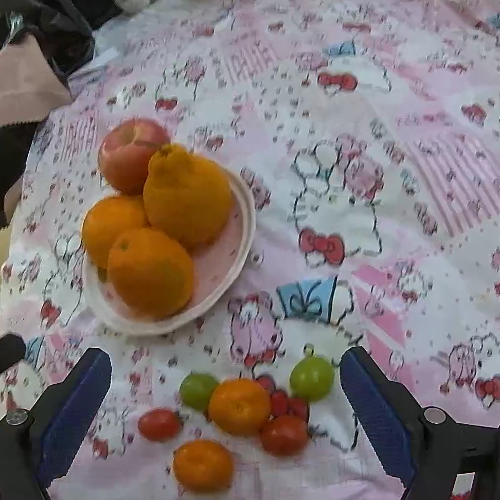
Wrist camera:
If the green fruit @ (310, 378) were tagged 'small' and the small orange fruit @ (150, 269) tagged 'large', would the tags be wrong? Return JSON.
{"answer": "no"}
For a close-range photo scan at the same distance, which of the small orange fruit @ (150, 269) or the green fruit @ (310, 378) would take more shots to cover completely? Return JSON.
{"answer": "the small orange fruit"}
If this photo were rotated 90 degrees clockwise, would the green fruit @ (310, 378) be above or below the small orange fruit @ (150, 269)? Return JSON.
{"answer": "below"}
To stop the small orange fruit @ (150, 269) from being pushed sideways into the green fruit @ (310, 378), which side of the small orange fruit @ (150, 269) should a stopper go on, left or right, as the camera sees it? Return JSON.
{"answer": "right"}
